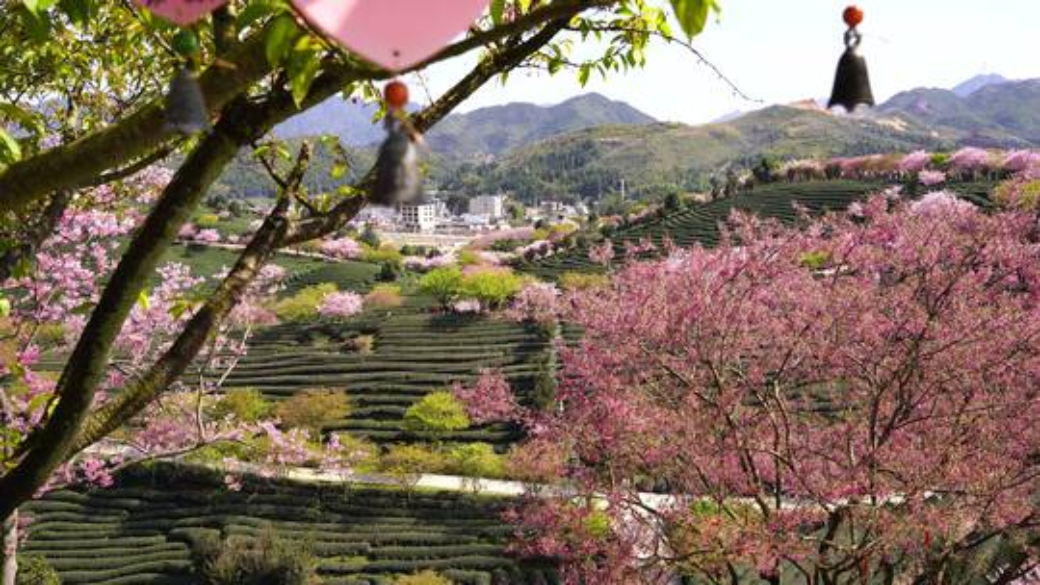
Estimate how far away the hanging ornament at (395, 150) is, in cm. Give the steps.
Opposite edges: (404, 82), (390, 206)
Physical span ≈ 24.6 cm
Apparent span = √((404 - 390)² + (206 - 82)²) = 125 px
Focal length ≈ 750 px
Depth = focal length × physical span / apparent span = 750 × 24.6 / 125 = 147.6 cm
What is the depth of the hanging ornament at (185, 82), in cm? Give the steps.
Opposite edges: (187, 29), (187, 135)
Physical span ≈ 20.7 cm
Apparent span = 135 - 29 = 106 px
Depth = focal length × physical span / apparent span = 750 × 20.7 / 106 = 146.5 cm
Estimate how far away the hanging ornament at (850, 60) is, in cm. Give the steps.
Opposite edges: (862, 8), (844, 110)
Physical span ≈ 30.2 cm
Apparent span = √((862 - 844)² + (110 - 8)²) = 104 px
Depth = focal length × physical span / apparent span = 750 × 30.2 / 104 = 217.8 cm
